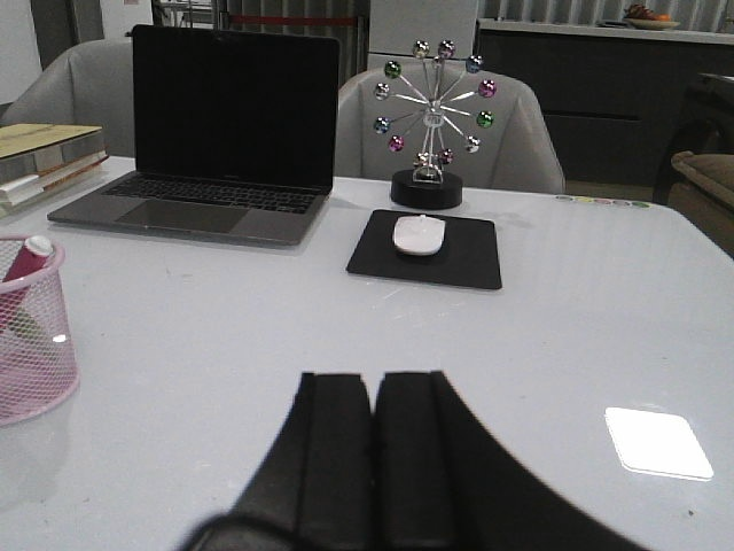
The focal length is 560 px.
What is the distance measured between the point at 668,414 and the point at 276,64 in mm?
625

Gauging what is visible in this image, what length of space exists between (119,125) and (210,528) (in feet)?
4.185

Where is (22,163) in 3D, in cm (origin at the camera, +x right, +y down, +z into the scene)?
(-41.6, -12.0, 69.6)

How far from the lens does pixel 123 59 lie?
3.885 feet

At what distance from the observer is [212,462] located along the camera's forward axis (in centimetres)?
34.6

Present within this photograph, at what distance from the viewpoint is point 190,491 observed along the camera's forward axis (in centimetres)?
32.5

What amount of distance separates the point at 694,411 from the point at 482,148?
64.3cm

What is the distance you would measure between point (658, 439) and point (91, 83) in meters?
1.197

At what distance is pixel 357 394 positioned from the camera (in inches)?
4.21

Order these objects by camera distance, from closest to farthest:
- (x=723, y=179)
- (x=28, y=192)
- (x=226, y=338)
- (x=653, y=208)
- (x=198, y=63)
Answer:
(x=226, y=338)
(x=28, y=192)
(x=198, y=63)
(x=653, y=208)
(x=723, y=179)

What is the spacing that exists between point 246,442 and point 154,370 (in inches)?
4.29

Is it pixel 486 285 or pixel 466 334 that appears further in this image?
pixel 486 285

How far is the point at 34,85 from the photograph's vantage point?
1133 millimetres

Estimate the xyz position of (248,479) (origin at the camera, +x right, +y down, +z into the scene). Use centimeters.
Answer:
(-6.8, 12.8, 33.5)

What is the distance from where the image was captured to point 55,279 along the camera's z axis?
0.366 m

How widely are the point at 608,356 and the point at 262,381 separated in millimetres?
285

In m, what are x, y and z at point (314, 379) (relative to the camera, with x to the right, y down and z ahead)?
(-0.010, 0.023, 0.112)

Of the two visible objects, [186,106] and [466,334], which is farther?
[186,106]

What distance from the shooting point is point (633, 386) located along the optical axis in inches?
17.28

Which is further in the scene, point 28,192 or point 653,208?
point 653,208

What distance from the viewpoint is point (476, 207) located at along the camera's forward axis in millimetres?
804

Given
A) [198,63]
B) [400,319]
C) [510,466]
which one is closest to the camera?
[510,466]

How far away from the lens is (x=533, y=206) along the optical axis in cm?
82.2
